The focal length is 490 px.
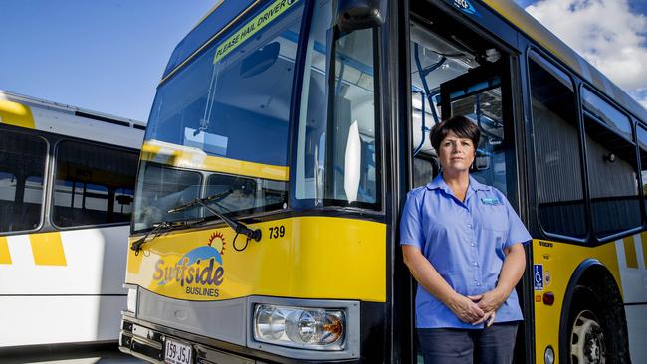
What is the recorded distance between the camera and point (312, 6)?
2.40 meters

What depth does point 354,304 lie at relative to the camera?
2.09m

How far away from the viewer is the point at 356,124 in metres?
2.30

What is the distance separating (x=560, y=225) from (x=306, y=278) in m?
2.16

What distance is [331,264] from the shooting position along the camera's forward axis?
2.07 metres

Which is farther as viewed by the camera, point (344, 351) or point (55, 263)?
point (55, 263)

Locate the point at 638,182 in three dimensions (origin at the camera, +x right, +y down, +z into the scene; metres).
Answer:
(3.11, 0.00, 4.80)

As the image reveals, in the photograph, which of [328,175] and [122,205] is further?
[122,205]

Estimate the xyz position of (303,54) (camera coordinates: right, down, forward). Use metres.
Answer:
(-0.10, -0.62, 2.34)

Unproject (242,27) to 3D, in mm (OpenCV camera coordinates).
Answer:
(-494, -943, 2963)

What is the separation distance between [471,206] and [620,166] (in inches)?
119

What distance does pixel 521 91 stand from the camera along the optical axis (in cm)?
315

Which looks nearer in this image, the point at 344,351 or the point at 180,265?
the point at 344,351

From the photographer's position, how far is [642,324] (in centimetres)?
419

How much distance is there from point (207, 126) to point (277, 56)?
2.24 feet

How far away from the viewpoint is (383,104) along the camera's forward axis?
7.66ft

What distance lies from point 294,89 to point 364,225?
732 mm

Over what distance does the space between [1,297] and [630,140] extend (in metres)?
6.23

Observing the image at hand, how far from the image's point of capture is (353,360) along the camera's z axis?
2068 mm

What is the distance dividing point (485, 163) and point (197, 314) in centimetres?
213

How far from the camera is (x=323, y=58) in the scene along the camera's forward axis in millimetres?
2295

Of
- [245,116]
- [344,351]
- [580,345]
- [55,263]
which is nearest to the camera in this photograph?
[344,351]

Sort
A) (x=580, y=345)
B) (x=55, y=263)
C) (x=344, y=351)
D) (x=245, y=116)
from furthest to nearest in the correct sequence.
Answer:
(x=55, y=263) > (x=580, y=345) > (x=245, y=116) > (x=344, y=351)
